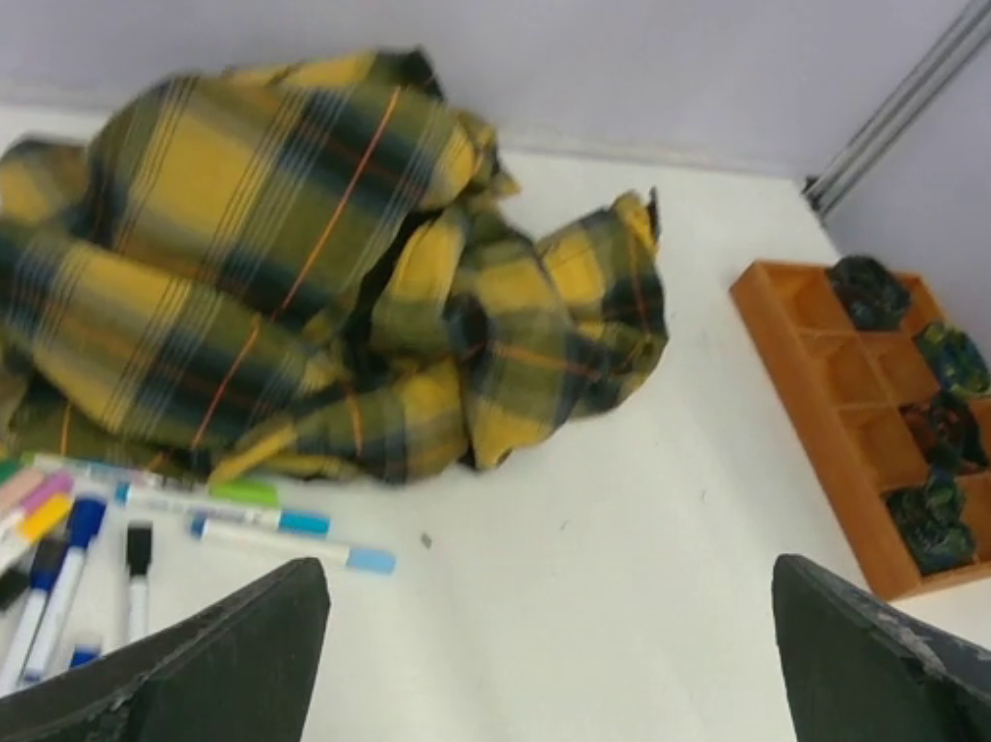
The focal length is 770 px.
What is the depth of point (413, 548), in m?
0.506
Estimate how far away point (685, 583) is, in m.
0.586
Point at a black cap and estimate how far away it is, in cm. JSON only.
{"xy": [142, 530], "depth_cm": 43.0}
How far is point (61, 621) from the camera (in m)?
0.396
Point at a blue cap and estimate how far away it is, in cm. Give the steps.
Position in the image: (85, 519)
Endpoints: (79, 546), (91, 498)
Span in pixels = √((91 − 79)² + (546 − 498)²) = 49 px
Real span ≈ 2.7 cm
Depth = focal length × real span / span in pixels = 770 × 2.7 / 49 = 42.4 cm
